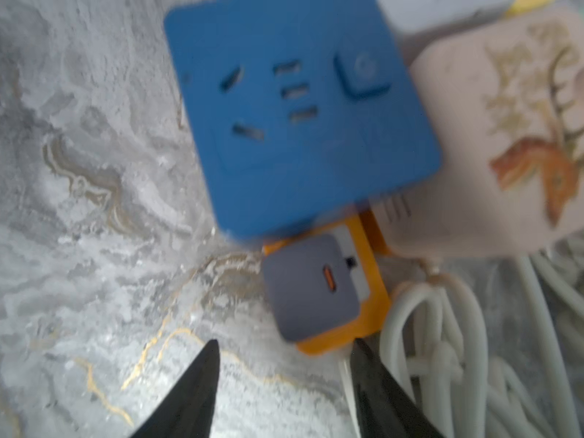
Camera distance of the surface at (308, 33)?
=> Estimated at 6.8 centimetres.
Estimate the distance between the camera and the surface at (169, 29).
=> The surface at (169, 29) sits about 6.6 centimetres away.
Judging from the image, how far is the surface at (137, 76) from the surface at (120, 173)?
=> ~6.0 centimetres
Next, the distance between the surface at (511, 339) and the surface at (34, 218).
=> Roughly 28.4 centimetres.
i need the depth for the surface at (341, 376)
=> Somewhere near 14.0 centimetres.
